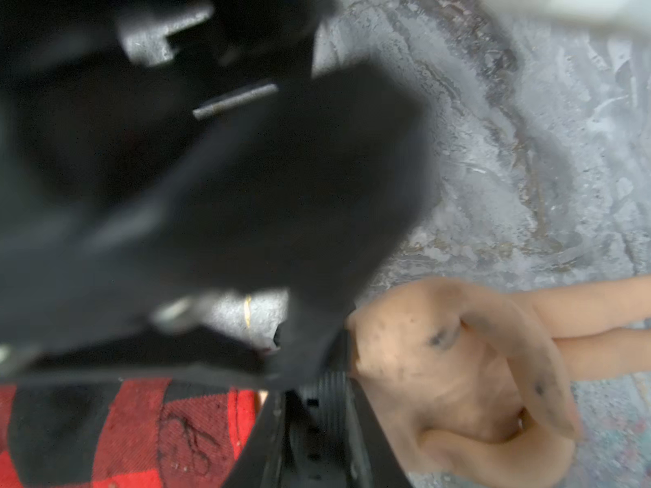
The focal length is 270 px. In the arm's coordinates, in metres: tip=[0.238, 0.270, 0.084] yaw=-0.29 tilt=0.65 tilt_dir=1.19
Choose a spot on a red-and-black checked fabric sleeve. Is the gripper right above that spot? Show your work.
Red-and-black checked fabric sleeve: at (143, 432)
Where the gripper would land: (319, 394)
Gap right in the picture ≈ -0.077 m
Gap up in the picture ≈ -0.026 m
Picture right, in the arm's axes = (cos(yaw), sin(yaw)) = (cos(-0.29), sin(-0.29)) = (0.958, -0.286)
Picture up, in the arm's axes = (-sin(yaw), cos(yaw)) = (0.286, 0.958)
Move = gap right * picture right + gap up * picture up = -0.077 * (0.958, -0.286) + (-0.026) * (0.286, 0.958) = (-0.081, -0.003) m
Goal = tip + move = (0.238, 0.270) + (-0.081, -0.003) = (0.157, 0.267) m
Distance to move = sqrt((-0.081)^2 + (-0.003)^2) = 0.081 m
Lined up (within 0.02 m)? 0.081 >= 0.02, so no
